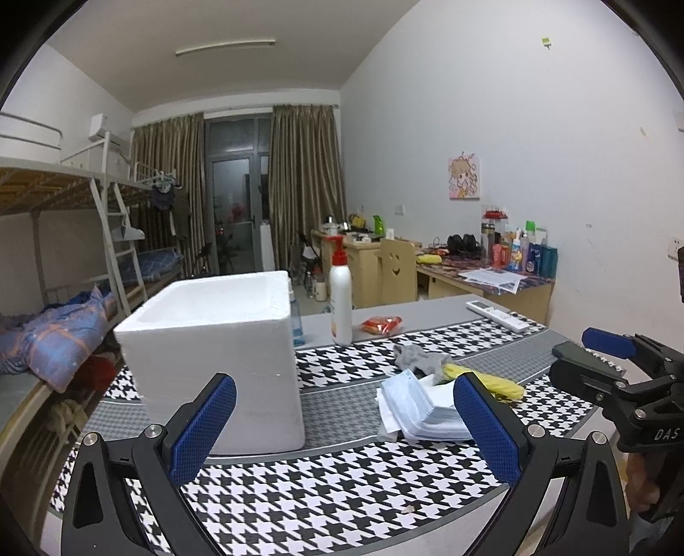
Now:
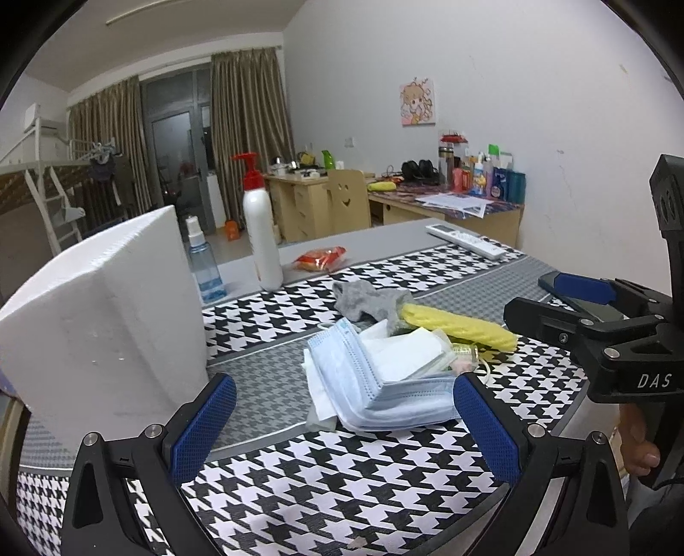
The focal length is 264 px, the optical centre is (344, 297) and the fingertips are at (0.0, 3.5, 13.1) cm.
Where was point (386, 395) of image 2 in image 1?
[436, 413]
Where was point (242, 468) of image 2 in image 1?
[328, 462]
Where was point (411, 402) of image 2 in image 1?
[450, 422]
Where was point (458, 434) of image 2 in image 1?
[476, 449]
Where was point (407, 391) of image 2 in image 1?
[448, 414]
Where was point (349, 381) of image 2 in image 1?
[411, 406]
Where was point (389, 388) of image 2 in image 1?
[438, 409]
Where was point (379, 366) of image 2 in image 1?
[432, 398]
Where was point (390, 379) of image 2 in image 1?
[439, 405]
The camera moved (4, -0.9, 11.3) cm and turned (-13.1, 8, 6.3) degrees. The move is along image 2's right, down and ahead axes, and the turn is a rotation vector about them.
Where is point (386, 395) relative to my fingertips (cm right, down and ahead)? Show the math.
In image 1: (436, 413)
Lens distortion: too large to triangulate
Depth ≈ 15.2 cm
Right of the camera ≈ 2.6 cm
Down from the camera ≈ 5.9 cm
Offset = (right, down, depth) - fingertips = (2.6, 5.9, 15.2) - (0.0, 3.5, 13.1) = (2.6, 2.4, 2.1) cm
Between the fingers? no
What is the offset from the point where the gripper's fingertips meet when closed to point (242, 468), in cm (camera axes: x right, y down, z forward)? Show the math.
In image 1: (328, 462)
Lens distortion: too large to triangulate
Depth ≈ 15.5 cm
Right of the camera ≈ -7.6 cm
Down from the camera ≈ 12.7 cm
Offset = (right, down, depth) - fingertips = (-7.6, 12.7, 15.5) - (0.0, 3.5, 13.1) = (-7.6, 9.2, 2.4) cm
Between the fingers? no
